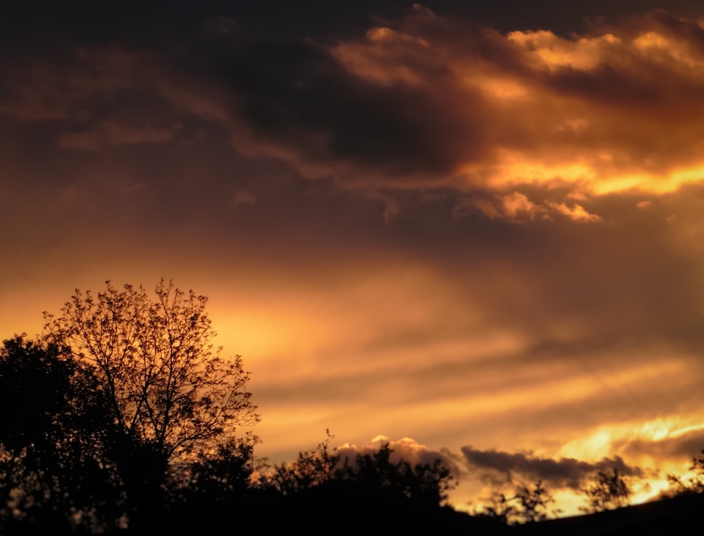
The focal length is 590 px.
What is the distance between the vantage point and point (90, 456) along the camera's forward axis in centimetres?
3724

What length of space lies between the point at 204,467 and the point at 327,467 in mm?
24776

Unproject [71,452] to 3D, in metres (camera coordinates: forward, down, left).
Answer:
(37.65, 11.75, 17.88)

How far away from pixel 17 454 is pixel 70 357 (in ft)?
28.2

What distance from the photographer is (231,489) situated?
3830 centimetres

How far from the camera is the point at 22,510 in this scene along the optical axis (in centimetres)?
3003

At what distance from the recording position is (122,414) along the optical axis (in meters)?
37.2

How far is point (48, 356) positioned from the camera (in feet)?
140

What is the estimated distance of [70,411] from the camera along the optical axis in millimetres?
38877

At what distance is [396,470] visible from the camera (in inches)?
2987

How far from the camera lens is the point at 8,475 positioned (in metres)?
38.9

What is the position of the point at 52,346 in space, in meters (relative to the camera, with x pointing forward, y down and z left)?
(41.65, 5.50, 21.14)

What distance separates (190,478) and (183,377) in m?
6.46

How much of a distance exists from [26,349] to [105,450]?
1148 cm

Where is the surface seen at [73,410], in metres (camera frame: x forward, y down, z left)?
(38.32, 9.22, 18.09)

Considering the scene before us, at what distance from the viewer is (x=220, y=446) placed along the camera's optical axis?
38.2m

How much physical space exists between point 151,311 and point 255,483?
13.9 meters

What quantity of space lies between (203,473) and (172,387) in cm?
586
